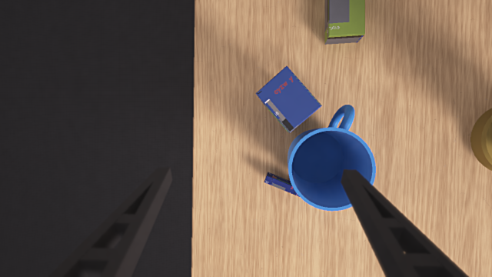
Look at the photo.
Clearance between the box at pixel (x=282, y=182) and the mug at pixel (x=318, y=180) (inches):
0.2
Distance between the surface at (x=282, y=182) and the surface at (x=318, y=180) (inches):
2.2
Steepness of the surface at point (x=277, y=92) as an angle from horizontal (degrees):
0
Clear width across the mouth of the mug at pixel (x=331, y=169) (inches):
2.9
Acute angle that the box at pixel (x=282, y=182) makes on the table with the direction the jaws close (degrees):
20
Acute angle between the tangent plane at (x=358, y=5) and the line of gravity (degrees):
90
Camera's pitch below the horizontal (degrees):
81
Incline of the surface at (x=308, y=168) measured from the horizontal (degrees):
0
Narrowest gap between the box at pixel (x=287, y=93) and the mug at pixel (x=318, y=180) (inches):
0.5
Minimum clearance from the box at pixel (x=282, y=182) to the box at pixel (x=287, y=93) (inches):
2.5
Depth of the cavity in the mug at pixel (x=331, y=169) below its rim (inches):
4.1
